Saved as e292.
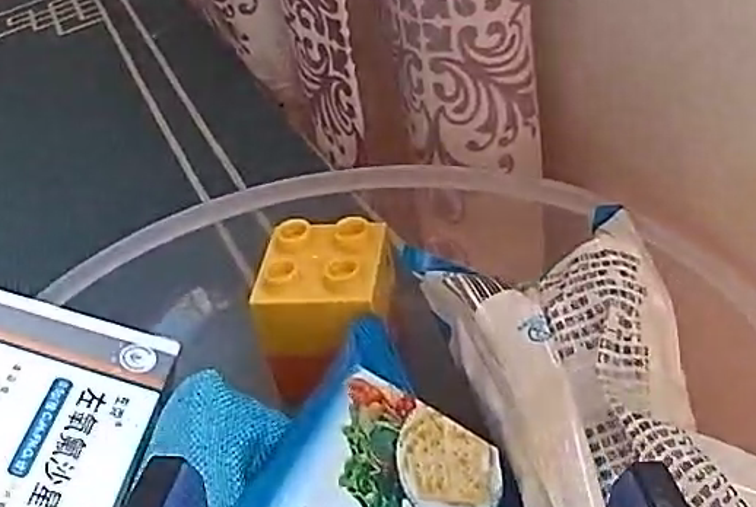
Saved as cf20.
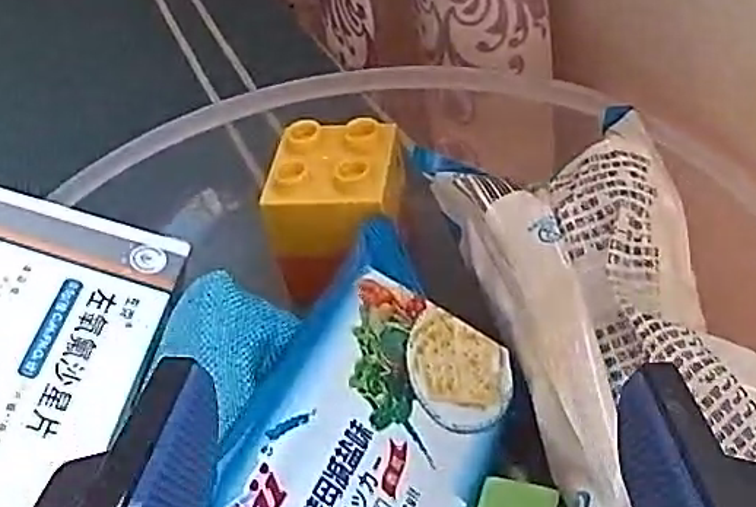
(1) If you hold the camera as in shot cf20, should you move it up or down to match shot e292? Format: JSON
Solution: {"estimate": "up"}
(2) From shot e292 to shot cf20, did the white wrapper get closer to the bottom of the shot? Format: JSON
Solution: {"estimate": "no"}
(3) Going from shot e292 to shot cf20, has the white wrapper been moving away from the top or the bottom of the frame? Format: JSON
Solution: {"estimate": "the bottom"}
